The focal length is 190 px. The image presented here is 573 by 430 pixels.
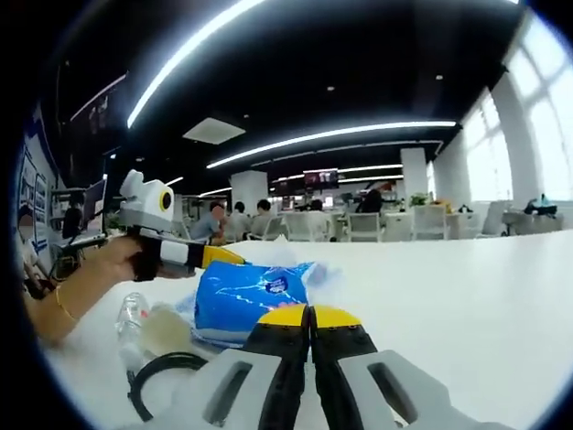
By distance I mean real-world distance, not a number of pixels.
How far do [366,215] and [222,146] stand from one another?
3849 millimetres

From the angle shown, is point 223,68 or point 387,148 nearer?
point 223,68

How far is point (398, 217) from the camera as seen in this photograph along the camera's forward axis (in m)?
2.593

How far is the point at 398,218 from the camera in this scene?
2591mm

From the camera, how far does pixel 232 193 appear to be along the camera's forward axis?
199.53 inches

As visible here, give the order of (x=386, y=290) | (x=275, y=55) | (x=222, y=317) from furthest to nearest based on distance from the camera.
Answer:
(x=275, y=55), (x=386, y=290), (x=222, y=317)

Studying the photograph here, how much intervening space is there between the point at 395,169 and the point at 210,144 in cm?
504.9

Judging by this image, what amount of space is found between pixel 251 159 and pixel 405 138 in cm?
424.7

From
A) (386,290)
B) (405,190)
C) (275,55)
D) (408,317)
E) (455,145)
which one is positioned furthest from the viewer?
(405,190)

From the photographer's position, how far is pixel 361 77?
209.0 cm

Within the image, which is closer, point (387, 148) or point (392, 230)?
point (392, 230)

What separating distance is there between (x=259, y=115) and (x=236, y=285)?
372.1cm

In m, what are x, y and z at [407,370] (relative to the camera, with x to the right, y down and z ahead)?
(0.038, 0.052, 0.039)

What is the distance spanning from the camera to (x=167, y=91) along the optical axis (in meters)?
2.029

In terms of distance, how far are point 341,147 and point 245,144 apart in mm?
2565

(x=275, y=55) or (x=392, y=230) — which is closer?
(x=275, y=55)

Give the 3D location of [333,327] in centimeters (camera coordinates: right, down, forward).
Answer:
(2.1, 5.2, 7.8)

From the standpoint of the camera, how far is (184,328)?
19.4 cm

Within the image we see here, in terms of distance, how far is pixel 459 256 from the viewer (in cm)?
43.5

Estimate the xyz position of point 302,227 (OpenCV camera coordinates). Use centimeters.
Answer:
(23.0, 17.7, 277.0)

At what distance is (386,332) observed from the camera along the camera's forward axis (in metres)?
0.213

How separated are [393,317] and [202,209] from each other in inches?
209.78

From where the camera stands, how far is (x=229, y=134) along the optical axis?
12.262 ft
